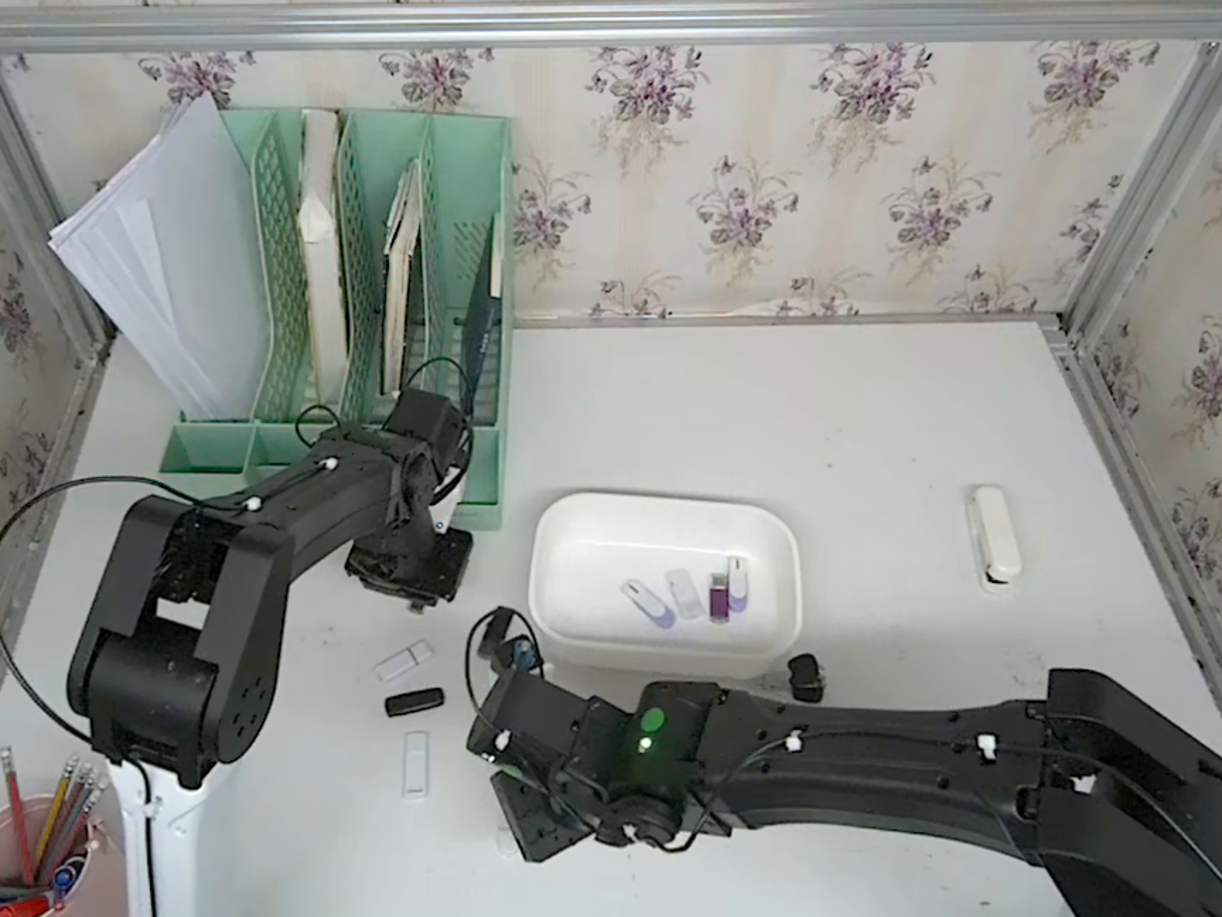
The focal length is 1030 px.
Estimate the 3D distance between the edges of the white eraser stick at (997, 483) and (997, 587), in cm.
11.1
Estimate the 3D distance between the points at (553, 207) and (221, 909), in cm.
78.5
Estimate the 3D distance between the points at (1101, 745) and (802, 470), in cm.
60.9
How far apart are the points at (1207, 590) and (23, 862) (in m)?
1.112
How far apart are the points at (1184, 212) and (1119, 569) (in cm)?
39.2
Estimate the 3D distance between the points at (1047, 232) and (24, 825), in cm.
117.4
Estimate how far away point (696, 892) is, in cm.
83.4
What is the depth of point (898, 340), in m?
1.245
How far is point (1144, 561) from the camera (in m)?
1.038
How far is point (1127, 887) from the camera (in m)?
0.424
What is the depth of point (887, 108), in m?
1.082
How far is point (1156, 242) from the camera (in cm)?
115.4
